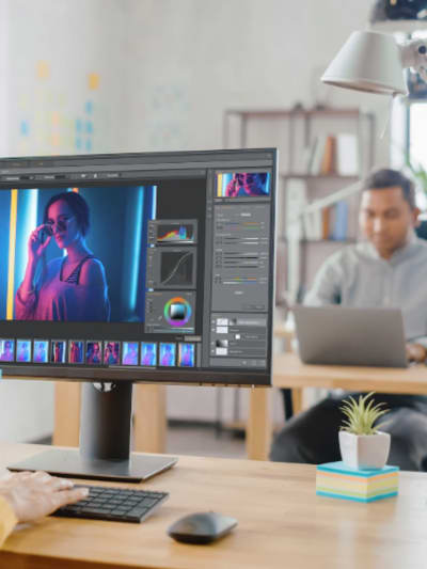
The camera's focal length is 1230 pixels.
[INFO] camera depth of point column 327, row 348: 3.22 meters
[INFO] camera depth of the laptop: 3.13 meters
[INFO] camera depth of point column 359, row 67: 2.59 meters
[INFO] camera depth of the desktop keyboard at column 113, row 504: 1.78 meters
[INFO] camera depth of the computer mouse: 1.66 meters
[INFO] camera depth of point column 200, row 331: 2.01 meters
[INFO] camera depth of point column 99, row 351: 2.05 meters
